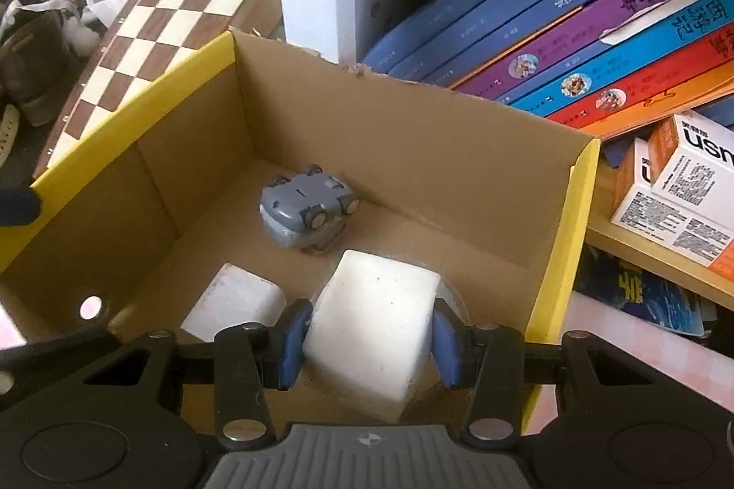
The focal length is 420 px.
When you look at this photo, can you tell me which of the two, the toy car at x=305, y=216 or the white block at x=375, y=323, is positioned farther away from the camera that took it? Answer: the toy car
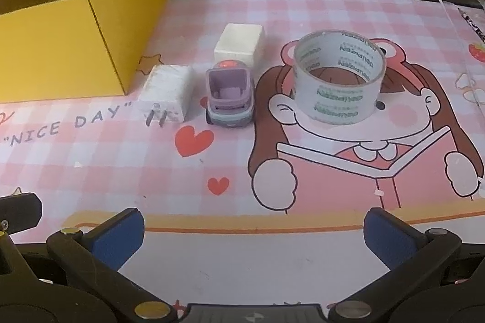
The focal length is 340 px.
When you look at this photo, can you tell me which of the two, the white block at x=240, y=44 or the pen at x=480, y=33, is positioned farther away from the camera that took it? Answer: the pen
